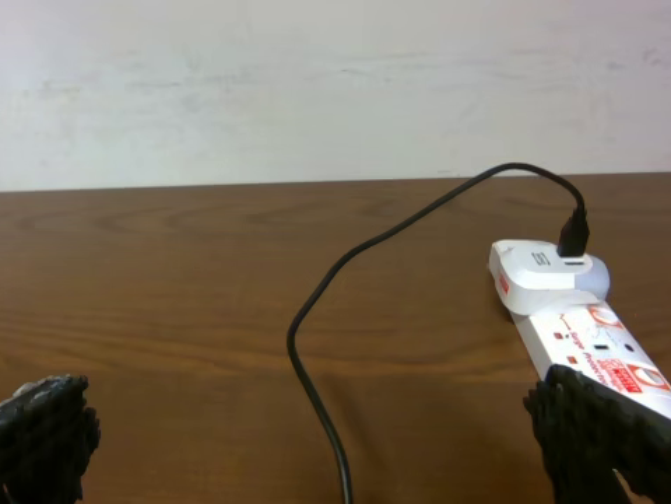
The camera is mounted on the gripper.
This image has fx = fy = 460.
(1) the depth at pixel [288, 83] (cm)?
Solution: 55.3
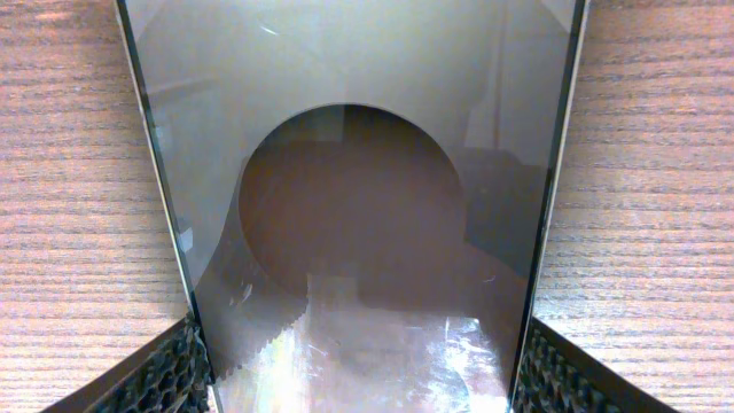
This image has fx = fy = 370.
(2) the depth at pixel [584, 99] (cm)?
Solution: 7.3
